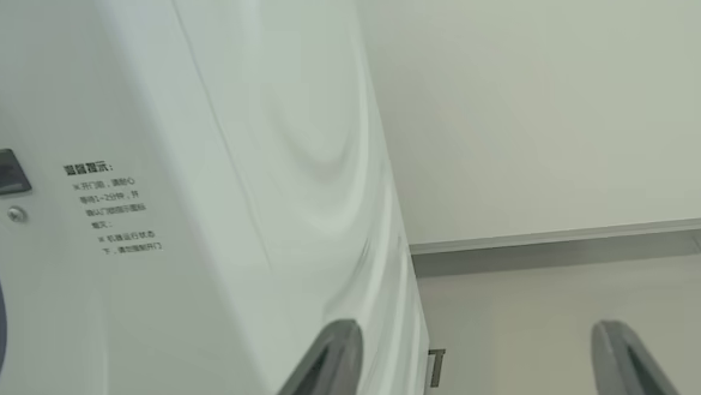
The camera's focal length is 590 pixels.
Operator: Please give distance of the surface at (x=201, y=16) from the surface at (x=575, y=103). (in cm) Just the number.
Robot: 58.7
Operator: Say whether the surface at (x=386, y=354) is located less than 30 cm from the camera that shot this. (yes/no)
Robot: no
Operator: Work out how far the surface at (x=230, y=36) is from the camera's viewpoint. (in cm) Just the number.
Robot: 32.2
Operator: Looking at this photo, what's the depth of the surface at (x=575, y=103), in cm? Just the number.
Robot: 76.5
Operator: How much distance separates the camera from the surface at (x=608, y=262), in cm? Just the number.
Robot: 86.6
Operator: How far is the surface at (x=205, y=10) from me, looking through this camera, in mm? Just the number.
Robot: 301
